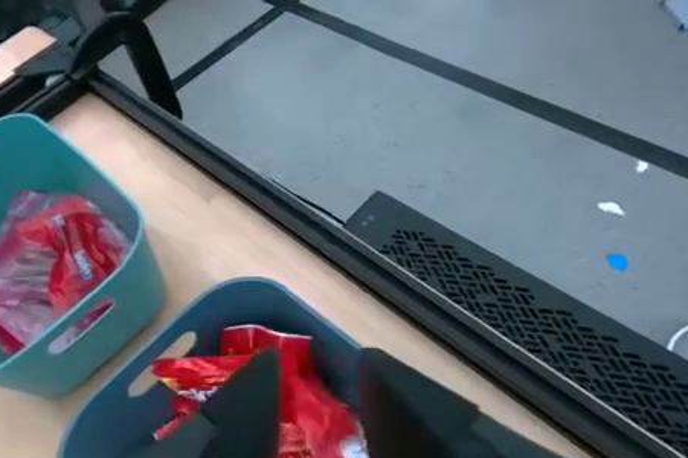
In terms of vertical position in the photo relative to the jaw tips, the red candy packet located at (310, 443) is further down.
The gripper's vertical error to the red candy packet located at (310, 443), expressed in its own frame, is 0.09m down.
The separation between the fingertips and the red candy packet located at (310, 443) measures 0.13m.
